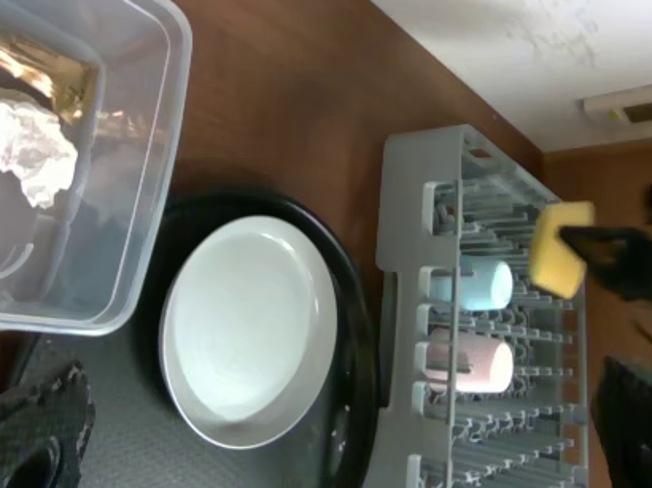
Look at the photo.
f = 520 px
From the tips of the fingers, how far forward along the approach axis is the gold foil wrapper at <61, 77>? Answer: About 0.245 m
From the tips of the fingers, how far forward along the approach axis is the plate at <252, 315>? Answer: About 0.288 m
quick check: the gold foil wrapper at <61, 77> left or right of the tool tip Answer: Left
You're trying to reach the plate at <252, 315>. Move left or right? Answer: Left
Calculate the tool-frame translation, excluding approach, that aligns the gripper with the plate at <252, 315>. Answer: Left: 0.081 m, down: 0.212 m
